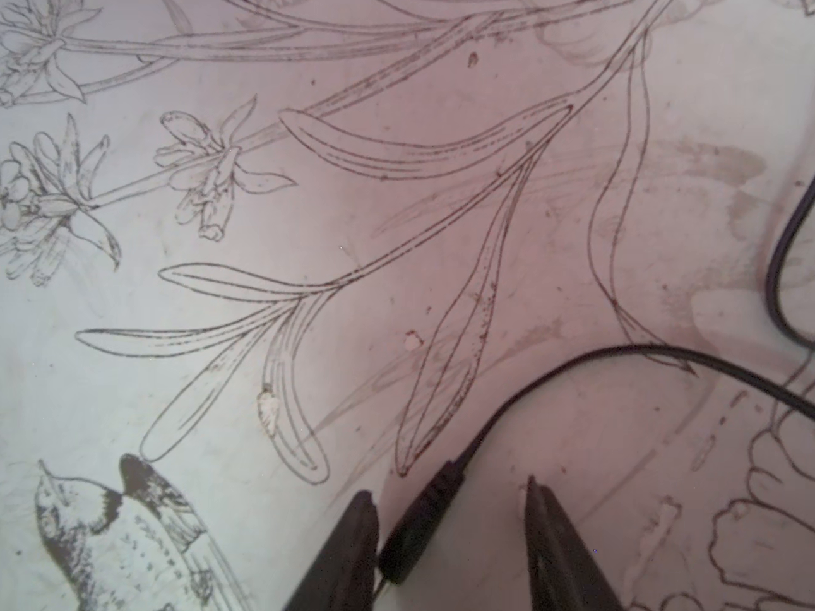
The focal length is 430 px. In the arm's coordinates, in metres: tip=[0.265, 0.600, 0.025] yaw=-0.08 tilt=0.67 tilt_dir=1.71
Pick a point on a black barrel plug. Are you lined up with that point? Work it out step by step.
Black barrel plug: pixel (406, 548)
Spot straight below the gripper: (447, 511)
Gap right in the image ≈ -0.009 m
Gap up in the image ≈ -0.008 m
Image right, in the arm's axes = (cos(yaw), sin(yaw)) = (cos(-0.08), sin(-0.08)) = (0.997, -0.080)
Image up, in the arm's axes = (-sin(yaw), cos(yaw)) = (0.080, 0.997)
Move = gap right × image right + gap up × image up = -0.009 × (0.997, -0.080) + (-0.008) × (0.080, 0.997) = (-0.010, -0.007) m
New position = tip + move = (0.265, 0.600) + (-0.010, -0.007) = (0.255, 0.593) m
Distance to move = √((-0.010)² + (-0.007)²) = 0.012 m
Lined up (within 0.02 m)? 0.012 < 0.02, so yes
